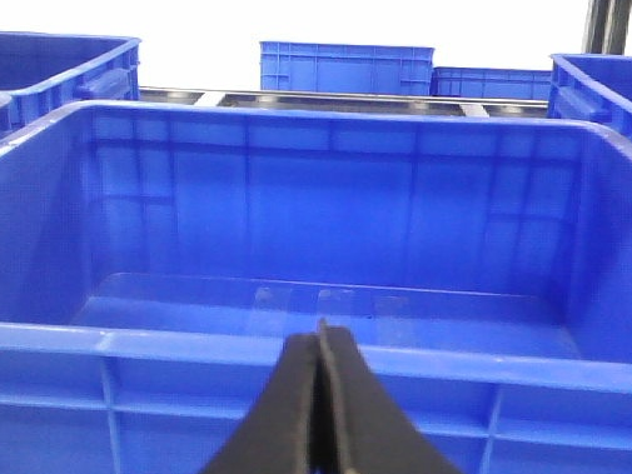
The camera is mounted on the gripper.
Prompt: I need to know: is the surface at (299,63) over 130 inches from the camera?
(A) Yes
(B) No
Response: (B) No

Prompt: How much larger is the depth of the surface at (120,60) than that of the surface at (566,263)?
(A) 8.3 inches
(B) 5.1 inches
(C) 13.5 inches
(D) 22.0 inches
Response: (A) 8.3 inches

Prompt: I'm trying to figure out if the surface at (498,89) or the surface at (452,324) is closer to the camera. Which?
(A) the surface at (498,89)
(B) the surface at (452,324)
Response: (B) the surface at (452,324)

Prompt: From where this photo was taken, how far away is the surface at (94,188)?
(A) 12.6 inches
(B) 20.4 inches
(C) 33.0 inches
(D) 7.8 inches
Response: (B) 20.4 inches

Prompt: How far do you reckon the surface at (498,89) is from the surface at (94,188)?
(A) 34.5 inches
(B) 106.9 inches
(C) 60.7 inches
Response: (C) 60.7 inches

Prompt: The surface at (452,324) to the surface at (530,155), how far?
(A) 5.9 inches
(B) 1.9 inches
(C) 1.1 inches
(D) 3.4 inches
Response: (A) 5.9 inches

